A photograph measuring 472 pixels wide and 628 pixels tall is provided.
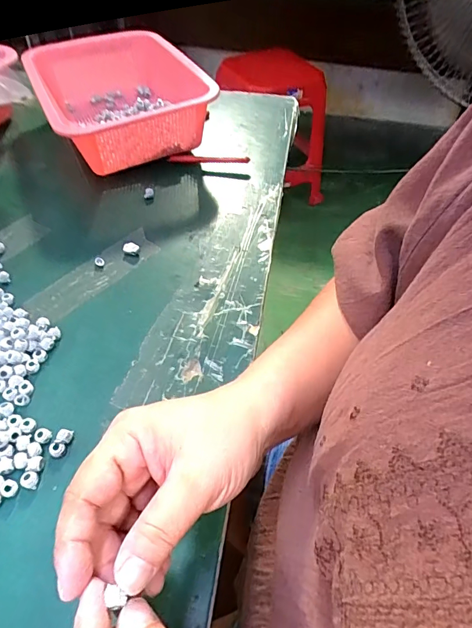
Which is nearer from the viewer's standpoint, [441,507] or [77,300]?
[441,507]

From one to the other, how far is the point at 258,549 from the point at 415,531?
0.682ft

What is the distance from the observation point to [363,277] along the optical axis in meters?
0.28

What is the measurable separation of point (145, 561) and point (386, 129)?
81.50 inches

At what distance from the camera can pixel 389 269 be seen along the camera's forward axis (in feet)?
0.85

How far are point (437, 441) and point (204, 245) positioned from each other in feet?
1.04

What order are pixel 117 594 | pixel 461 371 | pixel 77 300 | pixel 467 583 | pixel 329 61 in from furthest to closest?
pixel 329 61, pixel 77 300, pixel 117 594, pixel 461 371, pixel 467 583

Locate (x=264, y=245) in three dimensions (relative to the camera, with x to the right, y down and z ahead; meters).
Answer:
(0.030, -0.072, 0.435)

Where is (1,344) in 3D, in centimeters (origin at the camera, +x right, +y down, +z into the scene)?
(-18.9, 2.5, 33.3)

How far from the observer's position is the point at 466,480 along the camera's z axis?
140 millimetres

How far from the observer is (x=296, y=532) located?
251 millimetres

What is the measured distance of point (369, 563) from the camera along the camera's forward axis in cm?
15.7

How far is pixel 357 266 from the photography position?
29.5 centimetres

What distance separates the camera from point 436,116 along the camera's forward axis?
2.04m

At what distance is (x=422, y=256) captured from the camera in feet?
0.76

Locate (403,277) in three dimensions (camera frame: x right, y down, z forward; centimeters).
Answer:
(10.2, -2.2, 25.1)

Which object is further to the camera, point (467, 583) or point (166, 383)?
point (166, 383)

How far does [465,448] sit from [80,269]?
363 mm

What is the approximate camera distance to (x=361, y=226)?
32.5 cm

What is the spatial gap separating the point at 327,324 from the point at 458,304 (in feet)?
0.41

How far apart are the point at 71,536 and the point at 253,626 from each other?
20.1 centimetres

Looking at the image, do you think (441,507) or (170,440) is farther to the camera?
(170,440)

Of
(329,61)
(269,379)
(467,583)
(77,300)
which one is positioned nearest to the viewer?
(467,583)
